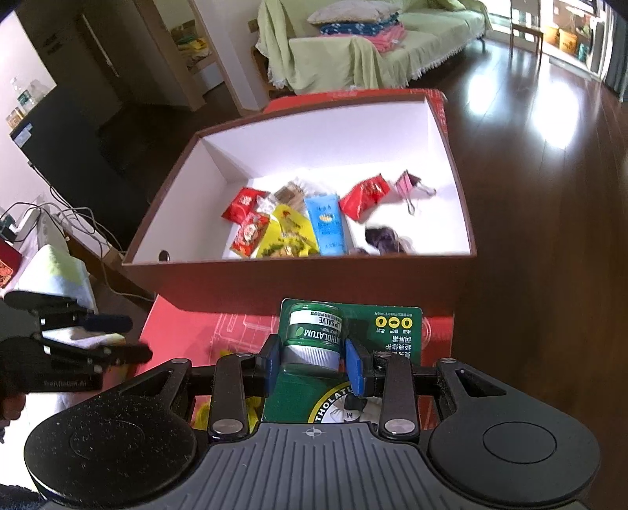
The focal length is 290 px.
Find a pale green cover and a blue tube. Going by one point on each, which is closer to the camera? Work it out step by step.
Pale green cover: pixel (353, 51), depth ≈ 112.9 cm
Blue tube: pixel (325, 224), depth ≈ 35.8 cm
Compare the depths: 35.8 < 112.9
Closer to the camera: blue tube
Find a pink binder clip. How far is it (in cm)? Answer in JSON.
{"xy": [408, 186], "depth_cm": 33.8}
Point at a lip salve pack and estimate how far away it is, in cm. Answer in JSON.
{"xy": [393, 334], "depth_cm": 15.1}
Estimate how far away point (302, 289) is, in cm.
26.0
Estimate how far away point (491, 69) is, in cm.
181.6
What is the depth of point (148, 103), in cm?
290.8
